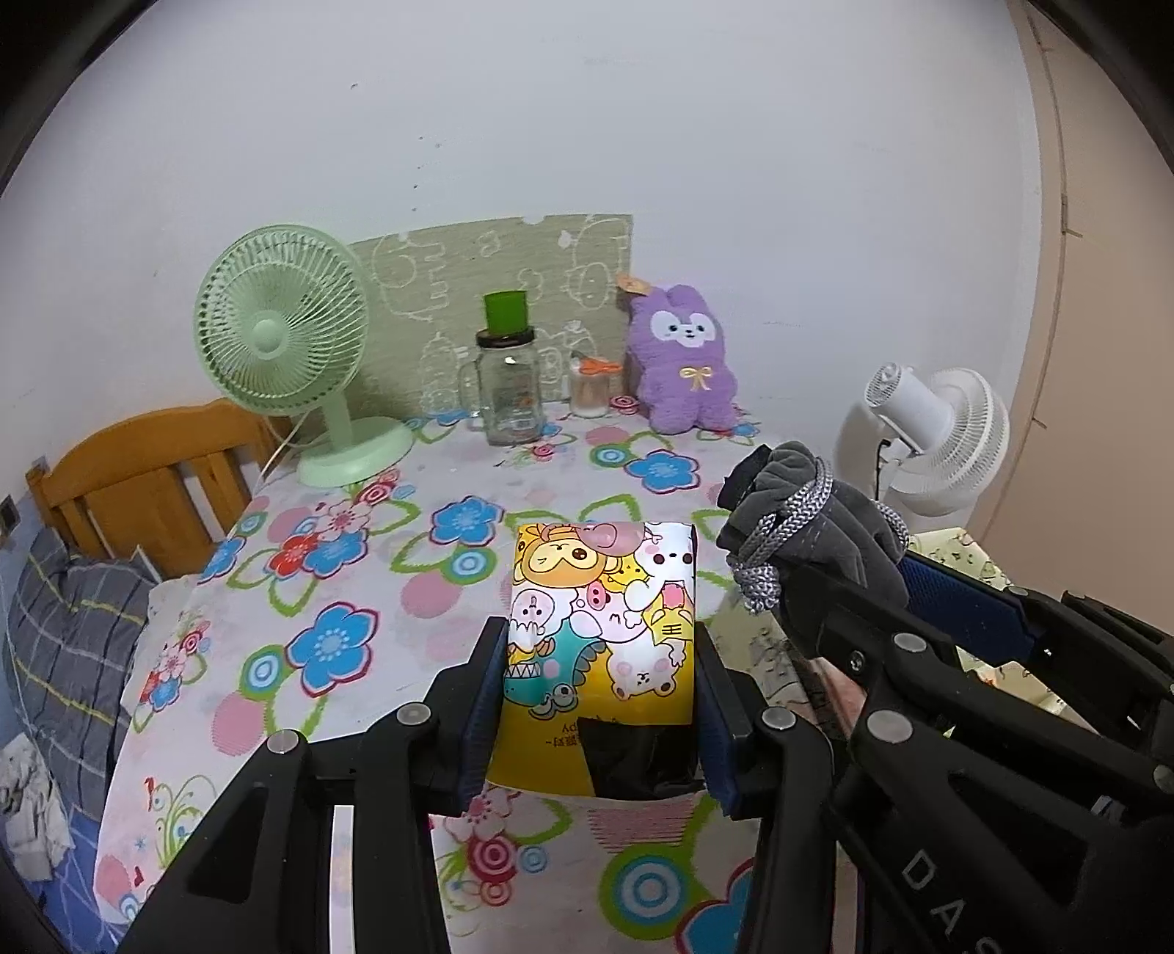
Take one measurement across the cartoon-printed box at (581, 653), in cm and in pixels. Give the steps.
Physical size ≈ 4.3 cm
Edge pixels: (508, 645), (693, 667)
Size in the image = √((693 − 508)² + (667 − 645)²) = 186 px
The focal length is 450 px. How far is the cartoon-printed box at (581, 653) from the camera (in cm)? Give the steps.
Depth = focal length × physical size ÷ size in the image = 450 × 4.3 ÷ 186 = 10.4 cm
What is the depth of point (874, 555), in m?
0.104
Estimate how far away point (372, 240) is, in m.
0.492
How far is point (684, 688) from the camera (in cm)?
9.6
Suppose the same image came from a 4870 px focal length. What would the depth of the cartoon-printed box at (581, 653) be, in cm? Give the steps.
Depth = focal length × physical size ÷ size in the image = 4870 × 4.3 ÷ 186 = 112.6 cm
